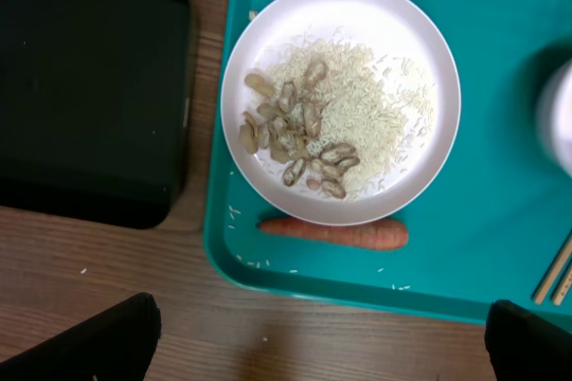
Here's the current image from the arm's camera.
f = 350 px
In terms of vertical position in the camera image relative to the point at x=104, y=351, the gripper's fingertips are further up.
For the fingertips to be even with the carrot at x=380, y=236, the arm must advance 17.2 cm.
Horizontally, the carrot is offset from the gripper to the right.
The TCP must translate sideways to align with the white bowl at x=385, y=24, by 4.8 cm right.
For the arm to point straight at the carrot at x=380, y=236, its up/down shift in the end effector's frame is 8.9 cm down.
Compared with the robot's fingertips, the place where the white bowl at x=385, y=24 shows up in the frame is higher.
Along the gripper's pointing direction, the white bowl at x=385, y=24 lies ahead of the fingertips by 22.7 cm.
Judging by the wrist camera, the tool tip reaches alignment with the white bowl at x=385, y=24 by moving up.
